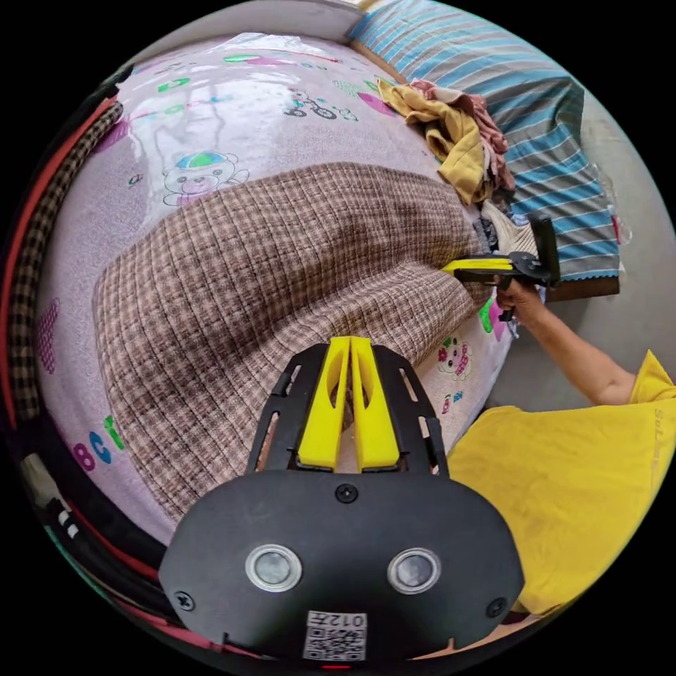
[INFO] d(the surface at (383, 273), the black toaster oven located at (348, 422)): not in this picture
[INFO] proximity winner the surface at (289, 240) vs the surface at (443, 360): the surface at (289, 240)
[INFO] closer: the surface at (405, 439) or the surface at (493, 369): the surface at (405, 439)
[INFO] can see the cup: NO
